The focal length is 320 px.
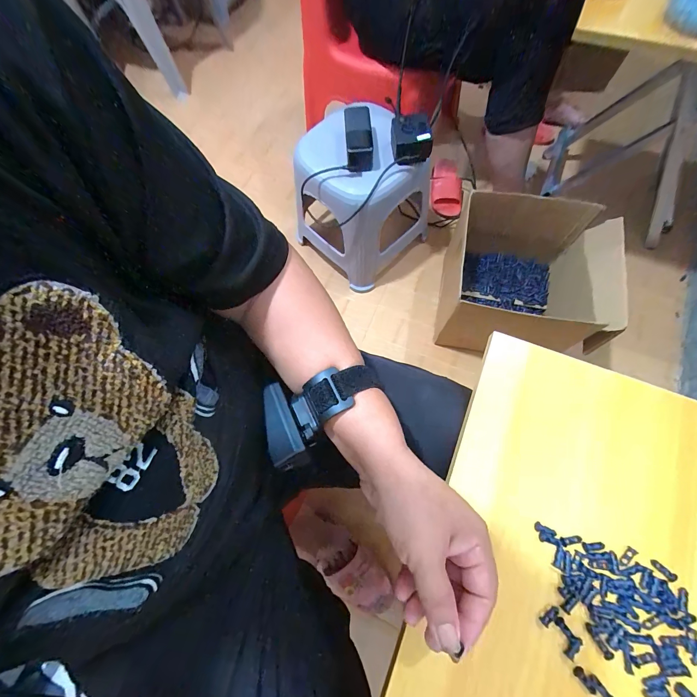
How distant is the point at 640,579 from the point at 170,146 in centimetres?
47.6

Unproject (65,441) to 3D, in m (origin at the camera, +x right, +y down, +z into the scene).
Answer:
(-0.137, 0.045, 0.154)

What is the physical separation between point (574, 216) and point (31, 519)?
38.13 inches

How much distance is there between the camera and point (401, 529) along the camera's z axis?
208 millimetres

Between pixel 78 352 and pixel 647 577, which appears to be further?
pixel 647 577

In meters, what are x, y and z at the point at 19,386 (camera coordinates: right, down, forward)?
(-0.153, 0.018, 0.147)

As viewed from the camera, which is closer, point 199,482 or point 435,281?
point 199,482

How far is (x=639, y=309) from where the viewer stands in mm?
904

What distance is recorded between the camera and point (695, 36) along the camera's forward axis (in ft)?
1.658

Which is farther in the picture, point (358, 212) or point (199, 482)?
point (358, 212)

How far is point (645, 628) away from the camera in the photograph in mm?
241

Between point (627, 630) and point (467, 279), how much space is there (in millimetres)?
778

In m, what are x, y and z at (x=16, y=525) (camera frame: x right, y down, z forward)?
(-0.149, 0.080, 0.142)

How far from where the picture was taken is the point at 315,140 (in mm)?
750

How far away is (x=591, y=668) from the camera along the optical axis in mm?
235

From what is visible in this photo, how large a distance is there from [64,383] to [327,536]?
0.632 meters

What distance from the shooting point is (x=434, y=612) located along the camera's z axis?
0.198 m

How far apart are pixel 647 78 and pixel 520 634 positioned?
1.197 meters

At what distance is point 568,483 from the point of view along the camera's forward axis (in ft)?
0.906

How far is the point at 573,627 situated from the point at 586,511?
0.085 metres

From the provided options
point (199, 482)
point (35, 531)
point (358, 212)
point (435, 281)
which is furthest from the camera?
point (435, 281)

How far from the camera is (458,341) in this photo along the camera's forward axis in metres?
0.797

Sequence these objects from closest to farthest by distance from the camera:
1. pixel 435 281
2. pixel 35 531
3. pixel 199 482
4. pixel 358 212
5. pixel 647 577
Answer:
1. pixel 35 531
2. pixel 199 482
3. pixel 647 577
4. pixel 358 212
5. pixel 435 281
